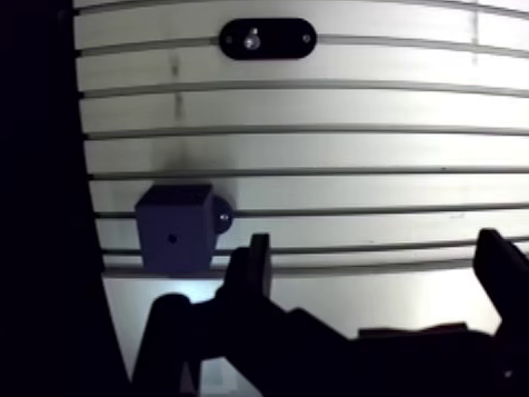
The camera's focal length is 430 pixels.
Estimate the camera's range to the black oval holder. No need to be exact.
431 millimetres
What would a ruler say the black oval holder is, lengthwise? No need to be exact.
105 millimetres
